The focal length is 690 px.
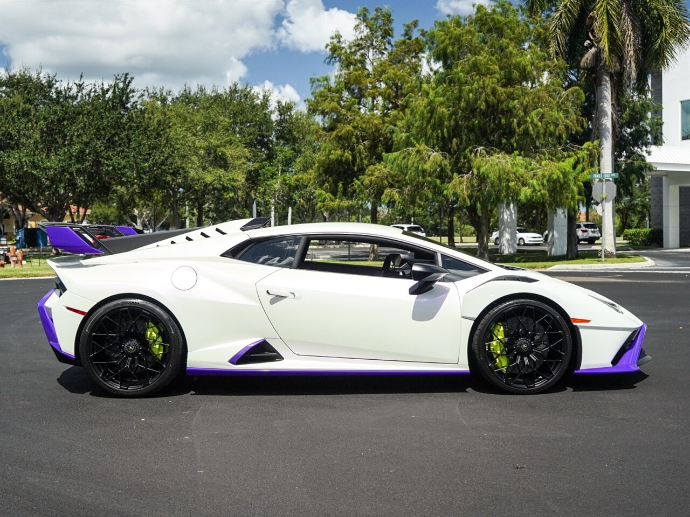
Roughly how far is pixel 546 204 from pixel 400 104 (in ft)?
33.7

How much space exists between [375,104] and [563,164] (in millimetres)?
11269

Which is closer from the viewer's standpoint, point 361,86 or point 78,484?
point 78,484

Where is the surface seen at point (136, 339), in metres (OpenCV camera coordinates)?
(-1.57, 0.60, 5.20)

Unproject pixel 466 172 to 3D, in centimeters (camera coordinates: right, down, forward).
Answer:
(425, -302, 2431)

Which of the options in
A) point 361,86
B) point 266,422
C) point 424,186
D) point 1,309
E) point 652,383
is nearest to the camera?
point 266,422

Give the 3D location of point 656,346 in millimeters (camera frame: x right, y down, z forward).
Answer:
(3244, 913, 7219)

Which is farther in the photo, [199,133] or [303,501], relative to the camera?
[199,133]

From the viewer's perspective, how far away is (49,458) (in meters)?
3.91

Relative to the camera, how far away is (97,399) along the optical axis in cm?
527

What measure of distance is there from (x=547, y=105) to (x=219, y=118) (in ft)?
89.9

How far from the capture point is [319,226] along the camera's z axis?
18.3ft

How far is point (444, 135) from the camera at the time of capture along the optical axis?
79.7 feet

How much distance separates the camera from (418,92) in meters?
26.6

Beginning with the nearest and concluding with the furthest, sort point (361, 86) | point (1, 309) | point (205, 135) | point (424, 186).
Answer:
1. point (1, 309)
2. point (424, 186)
3. point (361, 86)
4. point (205, 135)

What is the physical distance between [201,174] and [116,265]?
36493mm

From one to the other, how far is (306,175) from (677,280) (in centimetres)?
2104

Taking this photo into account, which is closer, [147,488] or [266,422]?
[147,488]

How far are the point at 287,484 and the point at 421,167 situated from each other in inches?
816

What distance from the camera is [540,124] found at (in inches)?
931

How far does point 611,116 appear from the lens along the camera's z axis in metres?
25.5

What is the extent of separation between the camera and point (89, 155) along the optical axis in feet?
98.4

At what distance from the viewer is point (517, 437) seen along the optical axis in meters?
4.26
